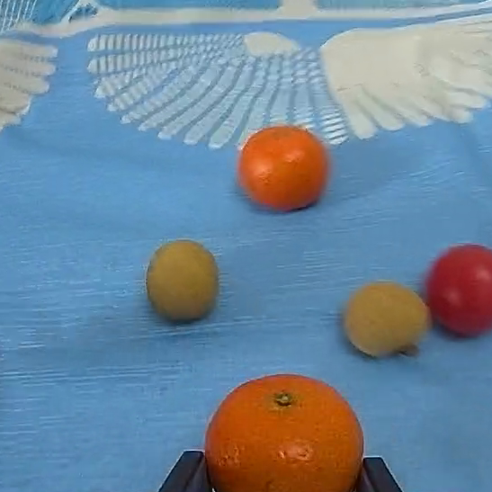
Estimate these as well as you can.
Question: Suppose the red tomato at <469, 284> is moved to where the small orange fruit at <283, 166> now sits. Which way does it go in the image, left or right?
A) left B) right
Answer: A) left

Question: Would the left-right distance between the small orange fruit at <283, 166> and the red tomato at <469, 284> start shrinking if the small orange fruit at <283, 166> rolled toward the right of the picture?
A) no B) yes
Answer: B) yes

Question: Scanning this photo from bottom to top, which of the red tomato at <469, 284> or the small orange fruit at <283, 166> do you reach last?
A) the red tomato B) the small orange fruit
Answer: B) the small orange fruit

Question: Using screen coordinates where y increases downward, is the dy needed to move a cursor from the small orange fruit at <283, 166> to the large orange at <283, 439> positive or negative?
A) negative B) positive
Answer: B) positive

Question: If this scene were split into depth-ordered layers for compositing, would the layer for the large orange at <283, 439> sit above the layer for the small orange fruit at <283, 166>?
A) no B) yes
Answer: B) yes

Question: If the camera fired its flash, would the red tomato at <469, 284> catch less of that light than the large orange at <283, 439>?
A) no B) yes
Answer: B) yes

